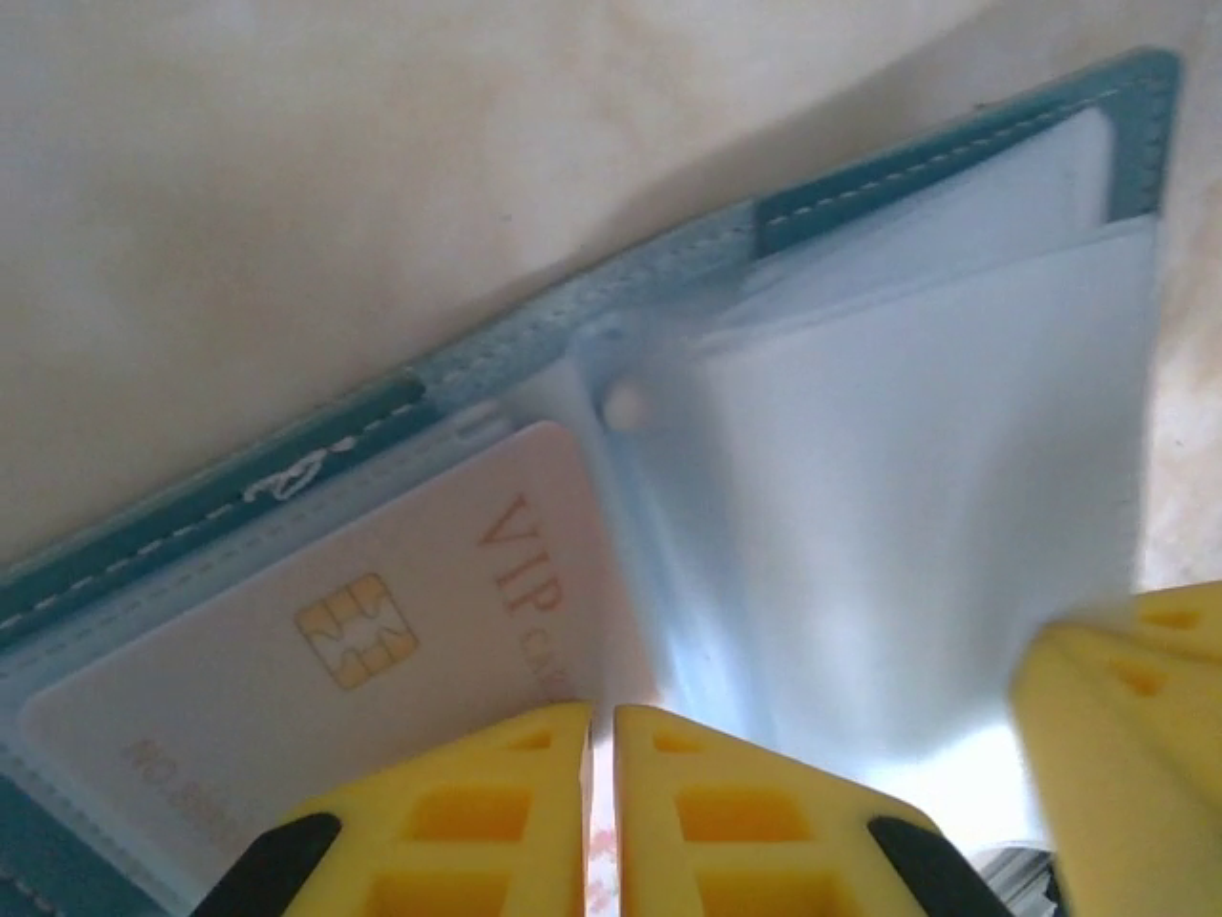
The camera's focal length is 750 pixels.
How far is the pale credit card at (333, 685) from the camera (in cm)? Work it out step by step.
Real size: about 5.7 cm
Edges: (91, 816), (605, 539)
Size in the image = sqrt((605 - 91)^2 + (816 - 539)^2) = 584 px
Distance = focal length * real size / size in the image = 750 * 5.7 / 584 = 7.3 cm
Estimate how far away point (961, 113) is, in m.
0.103
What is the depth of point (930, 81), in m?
0.098
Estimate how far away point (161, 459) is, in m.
0.066
